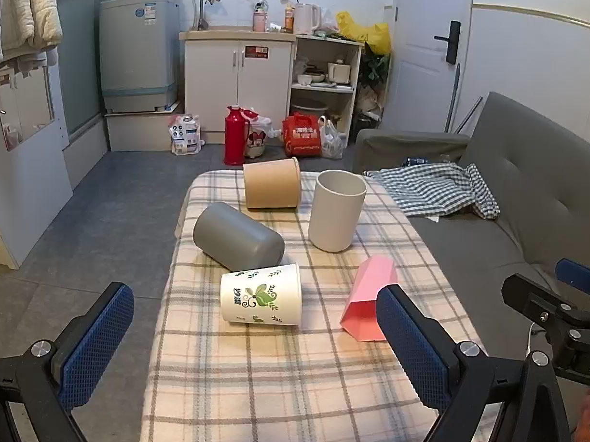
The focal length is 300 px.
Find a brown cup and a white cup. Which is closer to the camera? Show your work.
Brown cup: pixel (271, 181), depth ~ 46.4 cm
White cup: pixel (336, 209), depth ~ 37.8 cm
Compare the depths: 37.8 < 46.4
Closer: white cup
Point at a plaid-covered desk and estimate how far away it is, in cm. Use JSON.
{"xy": [265, 401], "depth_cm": 23.5}
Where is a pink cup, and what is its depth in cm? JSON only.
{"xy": [369, 299], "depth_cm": 27.6}
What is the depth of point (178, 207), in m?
1.413
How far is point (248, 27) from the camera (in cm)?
195.2
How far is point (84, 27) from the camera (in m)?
1.375
